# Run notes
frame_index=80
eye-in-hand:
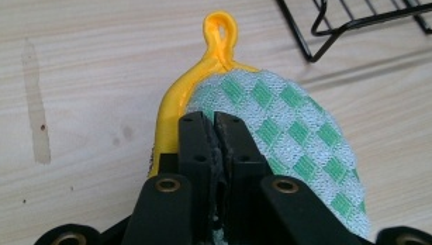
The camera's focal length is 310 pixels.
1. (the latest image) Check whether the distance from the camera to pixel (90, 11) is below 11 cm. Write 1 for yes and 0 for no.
0
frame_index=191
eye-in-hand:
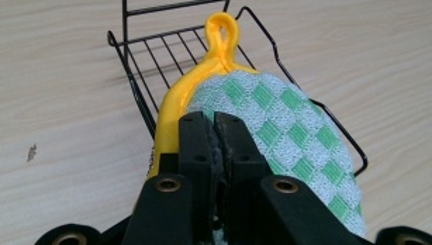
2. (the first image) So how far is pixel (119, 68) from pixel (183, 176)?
14.7 cm
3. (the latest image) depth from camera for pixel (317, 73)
36.2 cm
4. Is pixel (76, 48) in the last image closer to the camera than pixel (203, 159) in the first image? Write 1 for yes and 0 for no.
0
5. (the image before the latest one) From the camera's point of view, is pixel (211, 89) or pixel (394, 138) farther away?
pixel (394, 138)
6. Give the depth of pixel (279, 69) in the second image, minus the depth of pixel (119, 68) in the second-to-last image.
15.2 cm
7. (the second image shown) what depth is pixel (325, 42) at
39.6 cm
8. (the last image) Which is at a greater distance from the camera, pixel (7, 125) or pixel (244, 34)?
pixel (244, 34)
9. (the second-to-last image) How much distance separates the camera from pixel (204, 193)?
8.2 cm
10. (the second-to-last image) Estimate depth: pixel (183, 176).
7.5 cm
